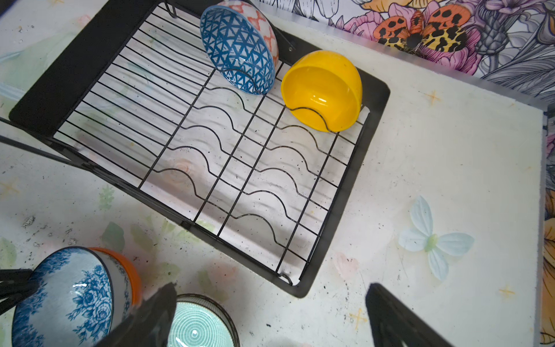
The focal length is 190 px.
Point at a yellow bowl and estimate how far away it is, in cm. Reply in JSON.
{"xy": [321, 83], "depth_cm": 27.4}
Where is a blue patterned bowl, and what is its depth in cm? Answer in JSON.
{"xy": [240, 42], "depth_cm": 29.8}
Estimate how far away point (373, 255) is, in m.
0.289
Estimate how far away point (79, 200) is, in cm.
28.5
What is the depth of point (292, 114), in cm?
30.4
